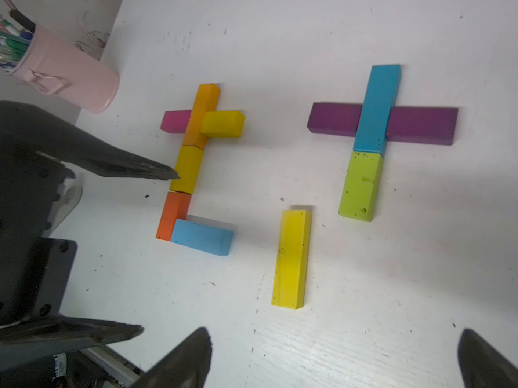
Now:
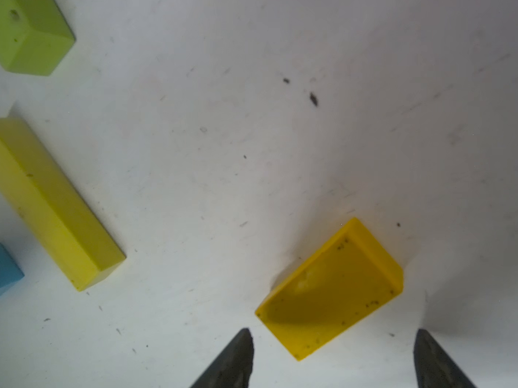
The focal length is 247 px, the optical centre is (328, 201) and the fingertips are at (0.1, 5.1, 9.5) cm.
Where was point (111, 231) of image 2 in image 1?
[307, 289]
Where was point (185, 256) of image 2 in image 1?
[338, 338]
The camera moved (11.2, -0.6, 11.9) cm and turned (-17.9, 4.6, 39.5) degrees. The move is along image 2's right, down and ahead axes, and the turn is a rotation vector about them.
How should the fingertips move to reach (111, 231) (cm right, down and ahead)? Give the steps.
In image 1: (307, 289)
Lens distortion: small
With the camera's turn undone = (307, 289) rotated by (17.9, -4.6, -39.5) degrees = (323, 214)
Parallax in x = 323 - 111 = 212 px
Pixels from centre = 323 - 328 = -5 px
Depth = (focal length · move right - pixels from centre · move ahead) / parallax = (247 · 11.2 - (-5) · 11.9) / 212 = (2766.4 - (-59.5)) / 212 = 2825.9 / 212 = 13.3 cm
Right of the camera = (x - centre x) · depth / focal length = (111 - 328) · 13.3 / 247 = -11.7 cm
Down from the camera = (y - centre y) · depth / focal length = (231 - 201) · 13.3 / 247 = 1.6 cm
From the fingertips = (right, down, depth) - fingertips = (-11.7, 1.6, 13.3) - (0.1, 5.1, 9.5) = (-11.8, -3.5, 3.8) cm
Between the fingers? no
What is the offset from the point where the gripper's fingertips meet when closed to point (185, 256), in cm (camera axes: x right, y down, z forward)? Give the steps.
In image 1: (338, 338)
Lens distortion: small
With the camera's turn undone = (338, 338) rotated by (17.9, -4.6, -39.5) degrees = (371, 228)
Parallax in x = 371 - 185 = 186 px
Pixels from centre = 371 - 328 = 43 px
Depth = (focal length · move right - pixels from centre · move ahead) / parallax = (247 · 11.2 - 43 · 11.9) / 186 = (2766.4 - 511.7) / 186 = 2254.7 / 186 = 12.1 cm
Right of the camera ≈ -7.0 cm
Down from the camera ≈ 2.5 cm
From the fingertips = (right, down, depth) - fingertips = (-7.0, 2.5, 12.1) - (0.1, 5.1, 9.5) = (-7.1, -2.6, 2.6) cm
Between the fingers? no
